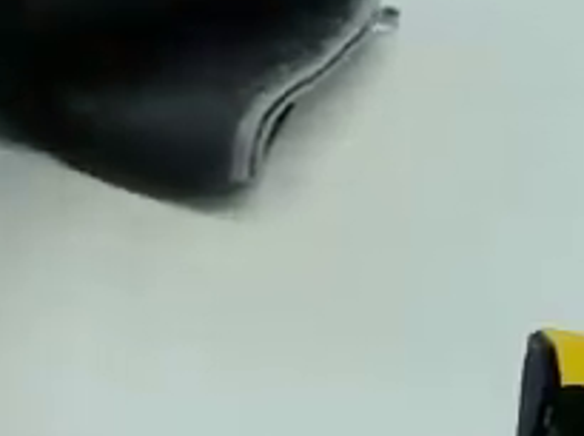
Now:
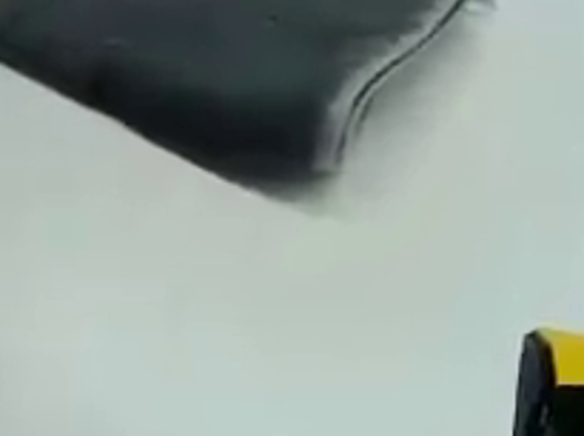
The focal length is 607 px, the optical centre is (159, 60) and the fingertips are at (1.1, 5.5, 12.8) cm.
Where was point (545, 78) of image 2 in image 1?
[453, 86]
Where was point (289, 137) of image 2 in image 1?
[202, 162]
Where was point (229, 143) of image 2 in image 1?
[146, 169]
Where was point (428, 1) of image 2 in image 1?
[333, 25]
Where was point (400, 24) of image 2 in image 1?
[304, 49]
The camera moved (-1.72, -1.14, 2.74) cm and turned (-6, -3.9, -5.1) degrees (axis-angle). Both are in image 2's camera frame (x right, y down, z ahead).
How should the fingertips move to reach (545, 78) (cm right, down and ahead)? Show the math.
Match in image 1: (453, 86)
Lens distortion: too large to triangulate
Depth ≈ 26.2 cm
Right of the camera ≈ 19.5 cm
Down from the camera ≈ 0.9 cm
Offset = (right, down, depth) - fingertips = (19.5, 0.9, 26.2) - (1.1, 5.5, 12.8) = (18.4, -4.6, 13.4) cm
Between the fingers? no
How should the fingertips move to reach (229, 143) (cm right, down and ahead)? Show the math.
Match in image 1: (146, 169)
Lens distortion: small
Corrected for the turn = (146, 169) rotated by (6, 3.9, 5.1) degrees = (181, 105)
Shift in x = 181 - 229 = -48 px
Pixels from centre = 181 - 159 = 22 px
Depth = (focal length · move right - pixels from centre · move ahead) / shift = (607 · (-1.72) - 22 · 2.74) / (-48) = (-1044.04 - 60.28) / (-48) = -1104.32 / (-48) = 23.0 cm
Right of the camera = (x - centre x) · depth / focal length = (229 - 159) · 23.0 / 607 = 2.7 cm
Down from the camera = (y - centre y) · depth / focal length = (143 - 60) · 23.0 / 607 = 3.1 cm
Offset = (right, down, depth) - fingertips = (2.7, 3.1, 23.0) - (1.1, 5.5, 12.8) = (1.6, -2.4, 10.2) cm
Between the fingers? no
